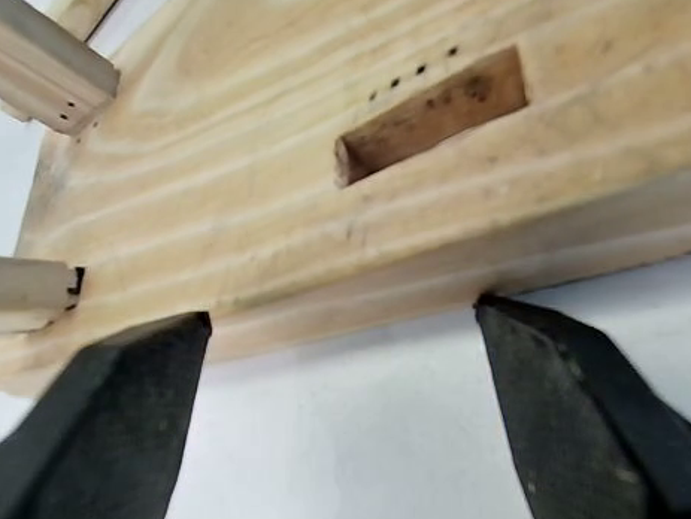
Along the camera's viewing axis, the point at column 323, row 45 is 11.5 centimetres out.
Seen from the camera, of the point at column 9, row 364 and the point at column 594, row 206 the further one is the point at column 9, row 364.
A string stretched from the point at column 323, row 45 to the point at column 594, row 206 would measure 7.5 centimetres.
The range from the camera to the point at column 214, row 218 is 11.7 centimetres.
In camera coordinates, the point at column 508, row 214 has a depth of 7.6 centimetres.
The picture puts the point at column 584, row 51 at a depth of 7.8 centimetres.
Seen from the camera, the point at column 424, row 211 lies at a depth of 8.5 centimetres.
